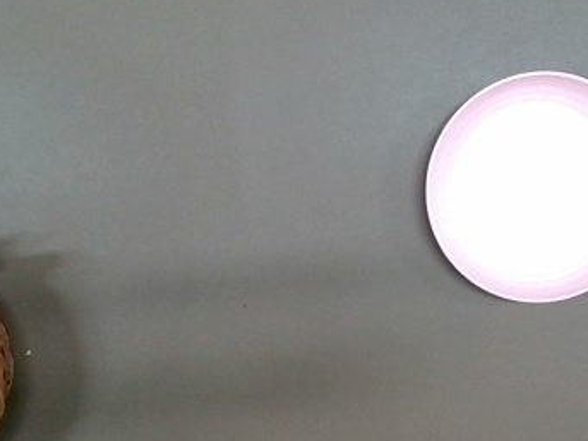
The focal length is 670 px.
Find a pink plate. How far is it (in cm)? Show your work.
Location: (540, 181)
Edge pixels: (541, 72), (541, 301)
Size in the image = 301 − 72 = 229 px
True size ≈ 19.6 cm
Depth = focal length × true size ÷ size in the image = 670 × 19.6 ÷ 229 = 57.3 cm
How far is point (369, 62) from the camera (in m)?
0.58
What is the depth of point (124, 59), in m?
0.58
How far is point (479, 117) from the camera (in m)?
0.57
